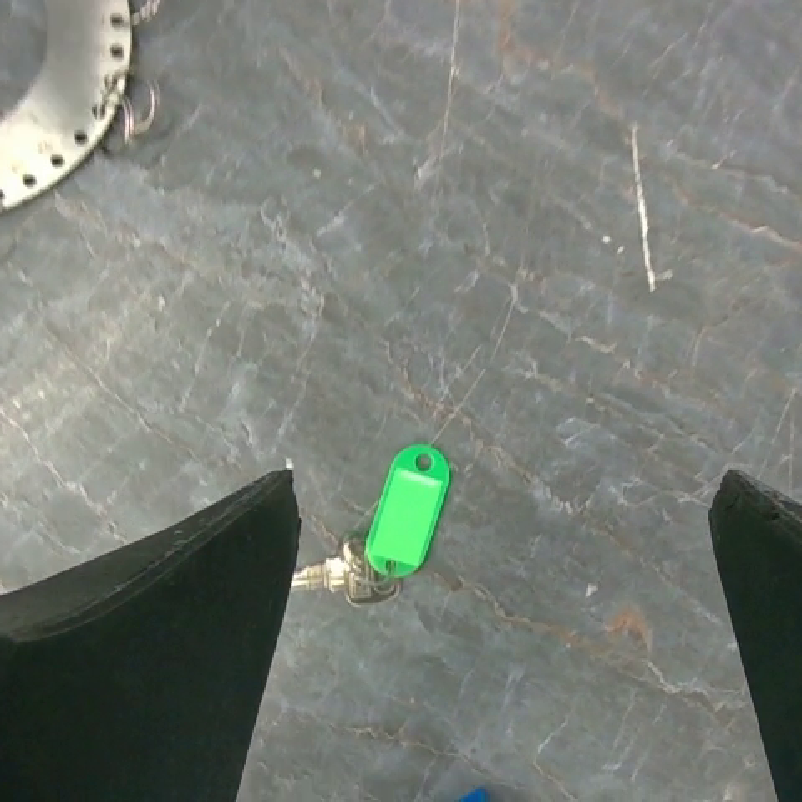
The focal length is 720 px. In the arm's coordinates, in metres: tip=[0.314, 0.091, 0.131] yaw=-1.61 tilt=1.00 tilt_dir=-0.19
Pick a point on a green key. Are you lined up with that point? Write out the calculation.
Green key: at (418, 477)
Going straight down, the gripper lands at: (436, 479)
Gap right in the image ≈ -0.006 m
Gap up in the image ≈ 0.001 m
Image right, in the arm's axes = (cos(yaw), sin(yaw)) = (cos(-1.61), sin(-1.61)) = (-0.039, -0.999)
Image up, in the arm's axes = (-sin(yaw), cos(yaw)) = (0.999, -0.039)
Move = gap right × image right + gap up × image up = -0.006 × (-0.039, -0.999) + 0.001 × (0.999, -0.039) = (0.001, 0.006) m
Goal = tip + move = (0.314, 0.091) + (0.001, 0.006) = (0.315, 0.097) m
Distance to move = √(0.001² + 0.006²) = 0.006 m
Lined up (within 0.02 m)? 0.006 < 0.02, so yes
